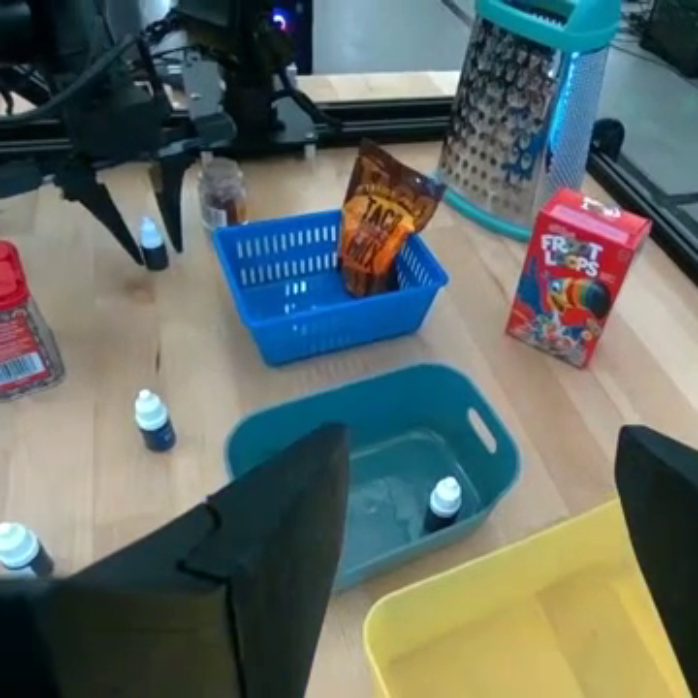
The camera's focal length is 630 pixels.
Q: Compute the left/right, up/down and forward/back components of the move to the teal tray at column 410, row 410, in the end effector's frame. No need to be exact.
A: Left 0.02 meters, down 0.13 meters and forward 0.28 meters.
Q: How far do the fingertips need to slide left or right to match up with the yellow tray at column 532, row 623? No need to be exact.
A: Right 0.05 meters.
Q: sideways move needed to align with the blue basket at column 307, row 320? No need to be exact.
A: Left 0.10 meters.
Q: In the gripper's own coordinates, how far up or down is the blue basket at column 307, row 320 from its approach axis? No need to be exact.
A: Down 0.08 meters.
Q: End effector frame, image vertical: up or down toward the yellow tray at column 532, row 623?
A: Down.
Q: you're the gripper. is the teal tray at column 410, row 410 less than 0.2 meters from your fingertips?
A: No.
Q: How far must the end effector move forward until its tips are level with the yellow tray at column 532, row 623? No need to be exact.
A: About 0.18 meters.
